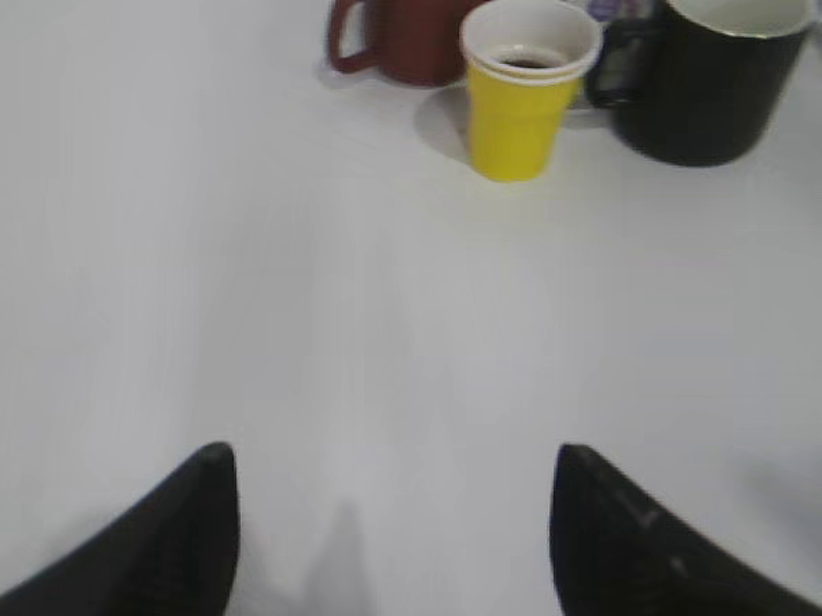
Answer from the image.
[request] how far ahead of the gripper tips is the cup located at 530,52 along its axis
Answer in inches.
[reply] 12.5 in.
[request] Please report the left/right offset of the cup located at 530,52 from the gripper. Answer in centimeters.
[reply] Right: 8.2 cm.
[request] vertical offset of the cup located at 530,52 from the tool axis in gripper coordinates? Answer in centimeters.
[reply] Up: 7.3 cm.
